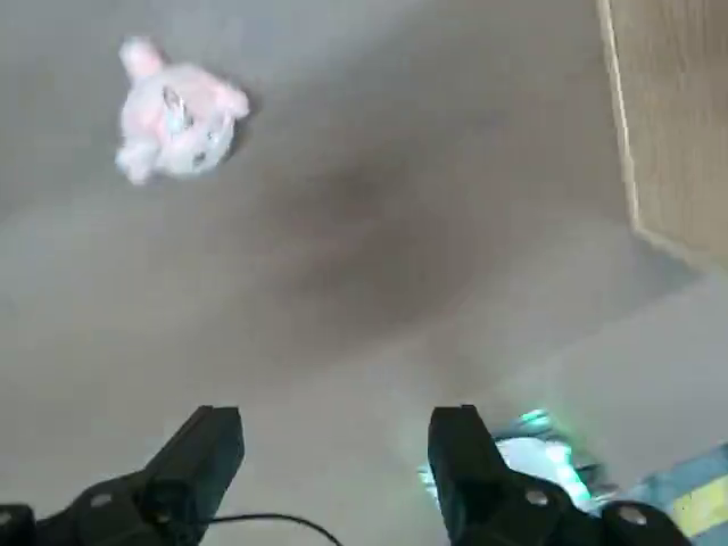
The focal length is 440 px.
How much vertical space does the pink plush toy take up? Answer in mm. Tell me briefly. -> The pink plush toy rises 79 mm from the floor.
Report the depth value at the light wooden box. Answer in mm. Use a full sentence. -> Measured from the camera, the light wooden box is 343 mm away.
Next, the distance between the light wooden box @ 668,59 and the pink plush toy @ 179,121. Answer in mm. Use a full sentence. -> The actual distance between the light wooden box @ 668,59 and the pink plush toy @ 179,121 is close to 373 mm.
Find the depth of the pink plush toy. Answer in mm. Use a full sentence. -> The camera is separated from the pink plush toy by 296 mm.
